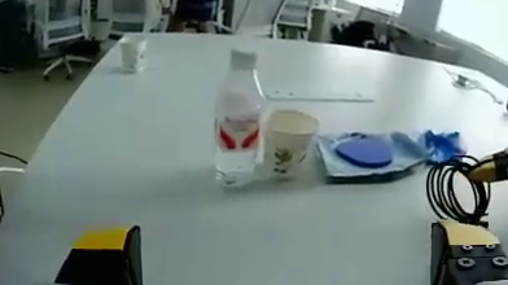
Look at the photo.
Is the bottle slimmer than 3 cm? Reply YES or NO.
NO
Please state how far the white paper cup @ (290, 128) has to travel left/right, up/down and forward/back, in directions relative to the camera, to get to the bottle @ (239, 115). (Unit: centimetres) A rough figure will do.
left: 6, then up: 2, then back: 6
